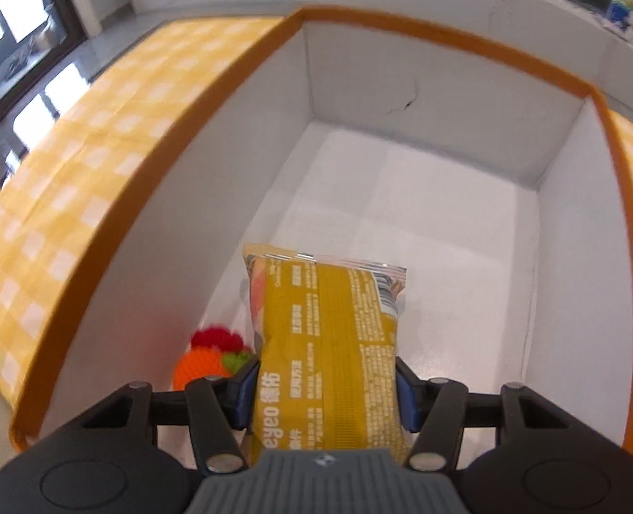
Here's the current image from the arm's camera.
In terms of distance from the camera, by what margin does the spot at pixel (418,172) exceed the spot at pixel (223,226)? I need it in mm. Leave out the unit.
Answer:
46
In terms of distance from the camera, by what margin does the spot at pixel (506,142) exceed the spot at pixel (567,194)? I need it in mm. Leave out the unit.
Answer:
45
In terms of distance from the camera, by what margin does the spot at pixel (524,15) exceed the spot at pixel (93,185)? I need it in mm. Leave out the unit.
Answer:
677
